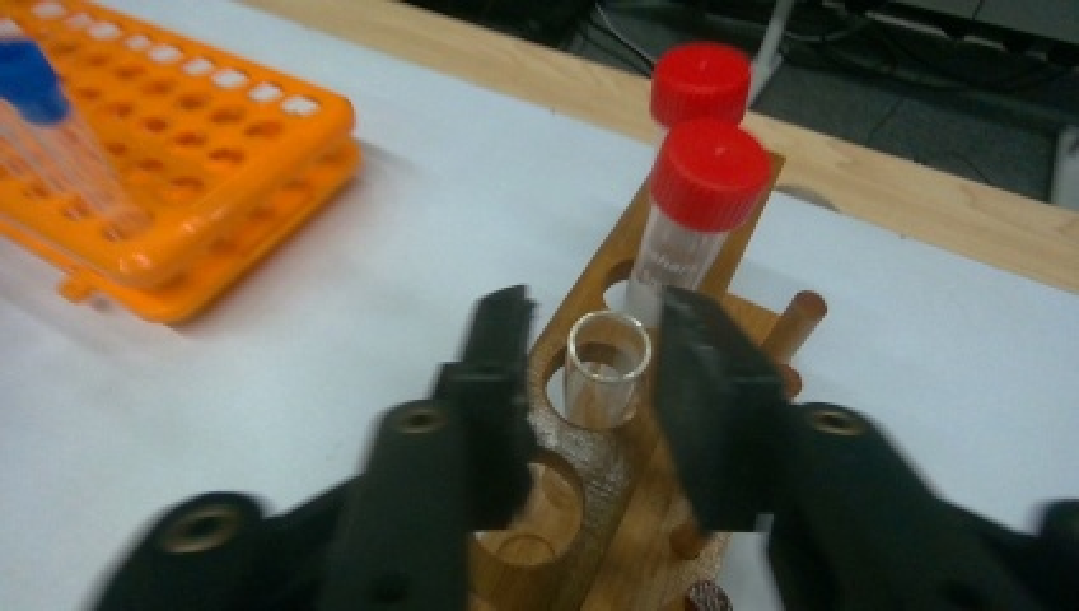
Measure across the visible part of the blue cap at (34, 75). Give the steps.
Actual span ≈ 2.1 cm
Edges: (34, 44), (34, 120)
Span in pixels = 120 − 44 = 76 px
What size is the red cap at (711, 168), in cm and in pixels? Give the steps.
Actual span ≈ 2.2 cm
Edges: (678, 222), (737, 127)
Span in pixels = √((737 − 678)² + (222 − 127)²) = 112 px
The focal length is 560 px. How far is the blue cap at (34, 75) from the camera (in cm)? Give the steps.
Distance from the camera = focal length × actual span ÷ span in pixels = 560 × 2.1 ÷ 76 = 15.5 cm
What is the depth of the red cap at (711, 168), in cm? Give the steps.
Distance from the camera = focal length × actual span ÷ span in pixels = 560 × 2.2 ÷ 112 = 11.0 cm
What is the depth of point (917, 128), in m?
1.393
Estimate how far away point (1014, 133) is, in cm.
138.4
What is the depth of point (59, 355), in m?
0.223
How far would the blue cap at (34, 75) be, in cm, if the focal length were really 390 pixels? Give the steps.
Distance from the camera = focal length × actual span ÷ span in pixels = 390 × 2.1 ÷ 76 = 10.8 cm
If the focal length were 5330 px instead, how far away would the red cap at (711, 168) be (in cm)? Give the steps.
Distance from the camera = focal length × actual span ÷ span in pixels = 5330 × 2.2 ÷ 112 = 104.7 cm
